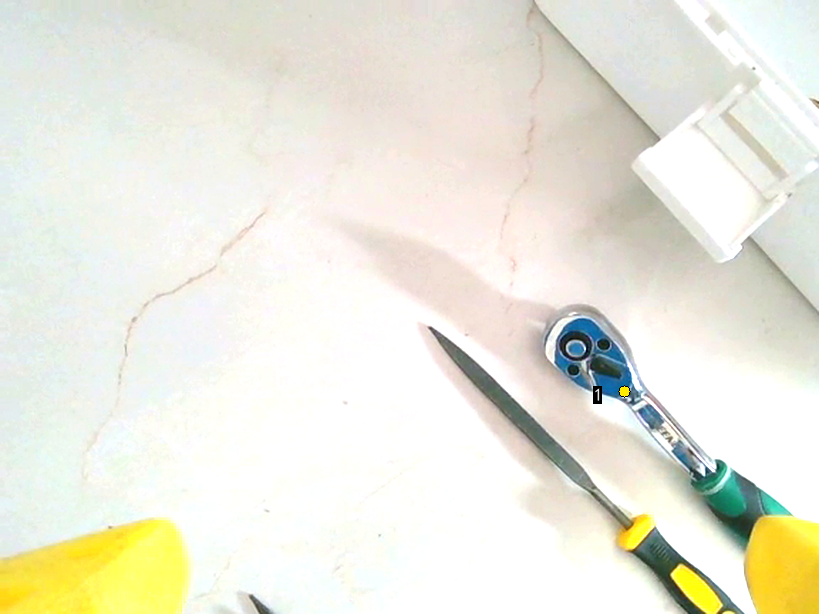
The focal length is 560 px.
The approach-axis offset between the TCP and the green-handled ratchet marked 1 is 12 centimetres.
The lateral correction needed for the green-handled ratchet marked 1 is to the right.
